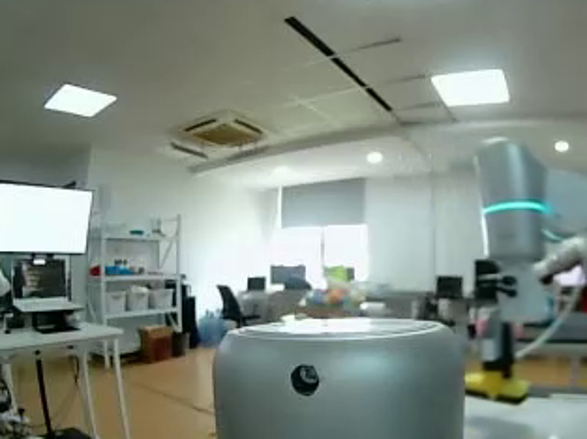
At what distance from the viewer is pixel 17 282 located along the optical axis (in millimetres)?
1738

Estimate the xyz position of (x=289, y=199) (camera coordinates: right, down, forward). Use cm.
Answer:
(-6.0, -29.9, 602.6)

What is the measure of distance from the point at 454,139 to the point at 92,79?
373.7cm

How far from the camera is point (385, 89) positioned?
3.402 meters

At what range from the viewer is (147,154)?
5.137 m

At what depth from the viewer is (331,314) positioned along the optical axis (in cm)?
230.0

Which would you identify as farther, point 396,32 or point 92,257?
point 92,257

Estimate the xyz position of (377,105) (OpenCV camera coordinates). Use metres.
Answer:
(0.799, -1.147, 3.790)

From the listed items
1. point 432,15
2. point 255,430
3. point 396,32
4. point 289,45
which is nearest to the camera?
point 255,430

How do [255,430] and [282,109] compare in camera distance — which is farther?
[282,109]

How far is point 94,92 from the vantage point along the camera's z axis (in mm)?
3159

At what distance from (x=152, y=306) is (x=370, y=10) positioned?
3.980m

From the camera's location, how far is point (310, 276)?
569.9 cm

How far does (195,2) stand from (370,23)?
1.129 m

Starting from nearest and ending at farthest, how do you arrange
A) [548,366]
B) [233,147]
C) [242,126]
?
[548,366], [242,126], [233,147]

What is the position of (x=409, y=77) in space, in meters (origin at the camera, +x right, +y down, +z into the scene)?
(0.934, -1.234, 3.136)

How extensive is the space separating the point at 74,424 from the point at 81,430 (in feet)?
0.407

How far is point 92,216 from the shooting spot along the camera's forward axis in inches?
175.04

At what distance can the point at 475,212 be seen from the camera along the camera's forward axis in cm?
478.1

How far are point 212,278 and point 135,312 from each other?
1.655 meters

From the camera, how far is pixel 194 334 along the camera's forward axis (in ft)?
16.752

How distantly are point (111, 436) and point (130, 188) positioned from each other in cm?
349.5

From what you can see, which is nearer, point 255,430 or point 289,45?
point 255,430
